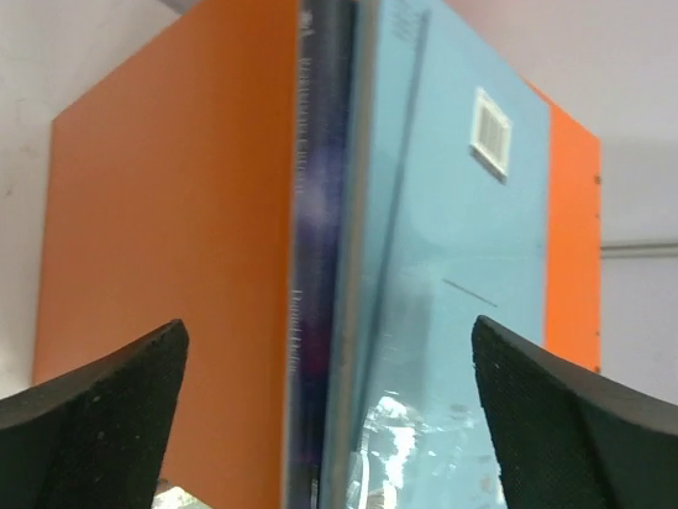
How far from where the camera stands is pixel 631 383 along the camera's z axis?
904mm

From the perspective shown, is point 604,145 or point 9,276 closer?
point 9,276

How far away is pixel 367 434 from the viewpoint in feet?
0.501

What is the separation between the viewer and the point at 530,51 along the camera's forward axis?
50.5 cm

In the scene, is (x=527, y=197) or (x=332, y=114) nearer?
(x=332, y=114)

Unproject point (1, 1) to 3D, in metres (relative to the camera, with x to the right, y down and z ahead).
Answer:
(-0.288, -0.216, 0.410)

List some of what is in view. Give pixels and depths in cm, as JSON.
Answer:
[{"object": "barcoded light blue book", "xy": [448, 277], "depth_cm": 18.8}, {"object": "dark blue book", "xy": [315, 277], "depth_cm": 16.0}]

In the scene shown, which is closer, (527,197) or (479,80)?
(479,80)

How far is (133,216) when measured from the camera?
0.936 feet

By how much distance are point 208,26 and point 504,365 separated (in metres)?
0.211

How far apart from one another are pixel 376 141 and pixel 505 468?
0.105 m

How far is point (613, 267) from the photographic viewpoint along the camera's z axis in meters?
0.989

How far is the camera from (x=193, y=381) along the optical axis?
8.58 inches

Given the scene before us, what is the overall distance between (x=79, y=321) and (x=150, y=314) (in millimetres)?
115

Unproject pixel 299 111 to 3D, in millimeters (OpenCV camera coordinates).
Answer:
(-14, -50, 169)

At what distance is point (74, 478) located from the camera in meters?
0.083

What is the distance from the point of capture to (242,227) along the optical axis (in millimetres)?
202

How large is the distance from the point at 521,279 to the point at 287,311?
0.405ft
